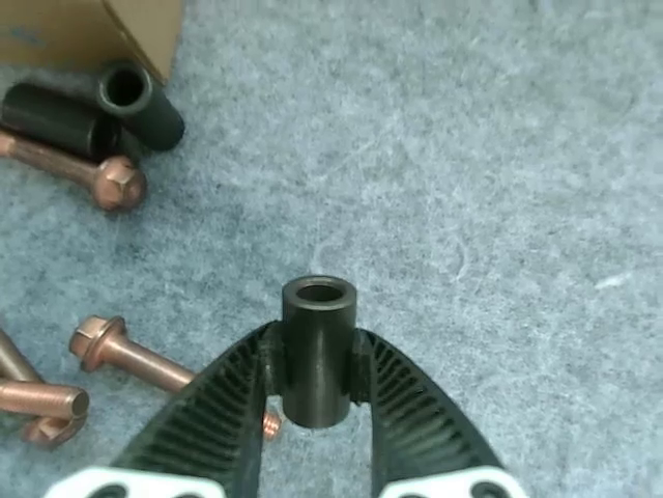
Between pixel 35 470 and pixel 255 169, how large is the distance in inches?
5.13

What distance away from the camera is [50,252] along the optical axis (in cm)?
17.0

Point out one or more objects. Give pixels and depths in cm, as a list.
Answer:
- short black cylindrical sleeve (319, 354): 11.1 cm

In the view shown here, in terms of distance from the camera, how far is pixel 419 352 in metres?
0.17

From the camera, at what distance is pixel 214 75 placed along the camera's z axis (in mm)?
178

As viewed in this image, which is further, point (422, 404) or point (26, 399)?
point (26, 399)

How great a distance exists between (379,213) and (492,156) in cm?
4.8

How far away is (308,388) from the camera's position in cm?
11.5

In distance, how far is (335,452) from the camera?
16.3 cm

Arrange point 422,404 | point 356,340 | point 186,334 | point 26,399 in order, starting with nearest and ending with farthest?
point 422,404, point 356,340, point 26,399, point 186,334

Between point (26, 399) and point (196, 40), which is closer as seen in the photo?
point (26, 399)

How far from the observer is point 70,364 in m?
0.17

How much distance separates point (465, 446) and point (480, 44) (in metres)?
0.15

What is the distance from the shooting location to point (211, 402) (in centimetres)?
9.3

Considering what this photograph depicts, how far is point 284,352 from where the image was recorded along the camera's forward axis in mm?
116

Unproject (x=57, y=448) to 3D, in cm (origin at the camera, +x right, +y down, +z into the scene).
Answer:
(-10.0, 6.9, 16.2)

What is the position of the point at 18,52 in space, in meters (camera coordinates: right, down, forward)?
(-0.114, -0.069, 0.163)

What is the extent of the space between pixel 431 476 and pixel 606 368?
4.70 inches
